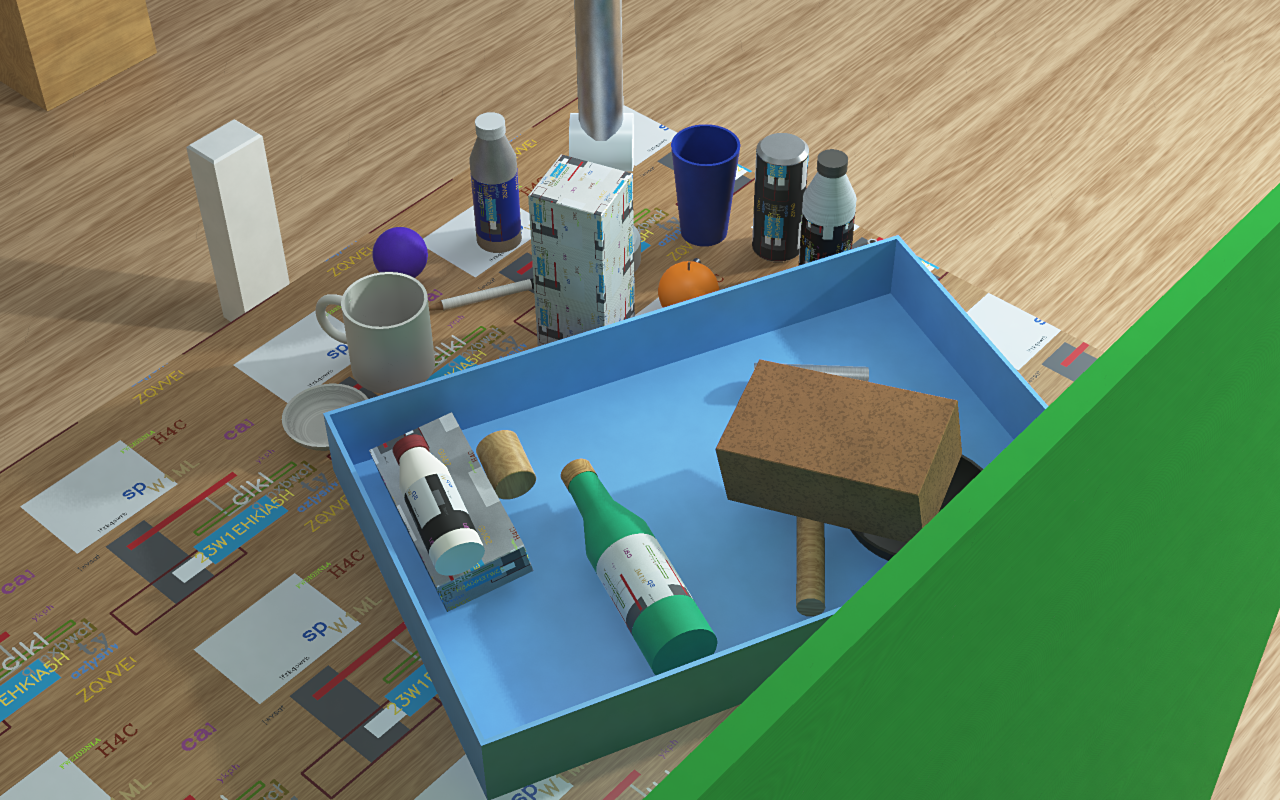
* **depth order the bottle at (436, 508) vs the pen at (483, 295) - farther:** pen
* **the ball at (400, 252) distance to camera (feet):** 6.2
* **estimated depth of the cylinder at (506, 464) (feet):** 5.4
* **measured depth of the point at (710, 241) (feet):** 6.5
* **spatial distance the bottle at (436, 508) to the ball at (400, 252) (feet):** 1.3
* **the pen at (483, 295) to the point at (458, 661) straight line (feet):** 1.5
